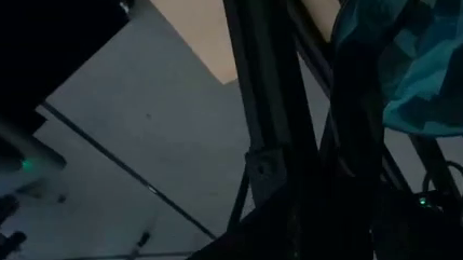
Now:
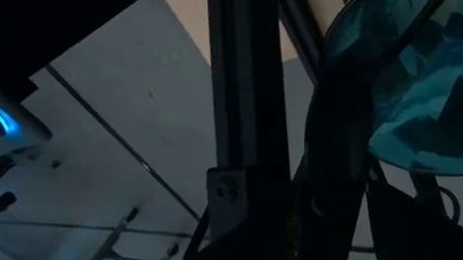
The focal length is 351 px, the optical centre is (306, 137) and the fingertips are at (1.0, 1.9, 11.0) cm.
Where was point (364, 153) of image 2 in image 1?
[380, 125]
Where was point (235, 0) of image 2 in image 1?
[251, 3]
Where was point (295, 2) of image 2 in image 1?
[293, 8]
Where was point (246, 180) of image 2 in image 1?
[283, 156]
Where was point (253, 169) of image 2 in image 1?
[285, 147]
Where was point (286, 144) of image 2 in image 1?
[310, 121]
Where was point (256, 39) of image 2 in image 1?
[275, 36]
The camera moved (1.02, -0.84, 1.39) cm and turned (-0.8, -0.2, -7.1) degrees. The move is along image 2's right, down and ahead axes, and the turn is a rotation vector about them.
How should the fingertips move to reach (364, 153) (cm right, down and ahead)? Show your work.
Match in image 1: (380, 125)
Lens distortion: small
With the camera's turn undone = (380, 125) rotated by (0.8, 0.2, 7.1) degrees = (383, 129)
Disparity in y = 129 - 153 = -24 px
Pixels from centre = 129 - 137 = -8 px
Depth = (focal length × move down - pixels from centre × move ahead) / disparity = (351 × (-0.84) - (-8) × 1.39) / (-24) = (-294.84 - (-11.12)) / (-24) = -283.72 / (-24) = 11.8 cm
Right of the camera = (x - centre x) × depth / focal length = (364 - 306) × 11.8 / 351 = 1.9 cm
Down from the camera = (y - centre y) × depth / focal length = (153 - 137) × 11.8 / 351 = 0.5 cm
From the fingertips = (right, down, depth) - fingertips = (1.9, 0.5, 11.8) - (1.0, 1.9, 11.0) = (0.9, -1.4, 0.8) cm
Would the fingertips close on that exact spot? maybe
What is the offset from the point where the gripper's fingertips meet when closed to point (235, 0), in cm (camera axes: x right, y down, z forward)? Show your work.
Match in image 1: (251, 3)
Lens distortion: small
With the camera's turn undone = (251, 3) rotated by (0.8, 0.2, 7.1) degrees = (269, -8)
Disparity in x = 269 - 235 = 34 px
Pixels from centre = 269 - 306 = -37 px
Depth = (focal length × move right - pixels from centre × move ahead) / disparity = (351 × 1.02 - (-37) × 1.39) / 34 = (358.02 - (-51.43)) / 34 = 409.45 / 34 = 12.0 cm
Right of the camera = (x - centre x) × depth / focal length = (235 - 306) × 12.0 / 351 = -2.4 cm
Down from the camera = (y - centre y) × depth / focal length = (0 - 137) × 12.0 / 351 = -4.7 cm
From the fingertips = (right, down, depth) - fingertips = (-2.4, -4.7, 12.0) - (1.0, 1.9, 11.0) = (-3.4, -6.6, 1.0) cm
Would the fingertips close on that exact spot? no
